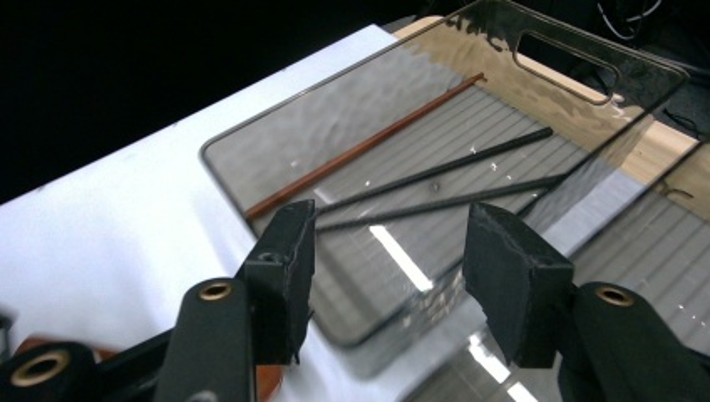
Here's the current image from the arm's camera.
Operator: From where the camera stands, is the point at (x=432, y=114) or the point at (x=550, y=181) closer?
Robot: The point at (x=550, y=181).
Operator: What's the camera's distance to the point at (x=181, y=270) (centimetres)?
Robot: ~26.0 cm.
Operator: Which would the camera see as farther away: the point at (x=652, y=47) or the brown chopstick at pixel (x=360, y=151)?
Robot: The point at (x=652, y=47).
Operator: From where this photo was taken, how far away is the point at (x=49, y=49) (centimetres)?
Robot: ~36.1 cm.
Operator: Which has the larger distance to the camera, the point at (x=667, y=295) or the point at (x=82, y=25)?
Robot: The point at (x=82, y=25).
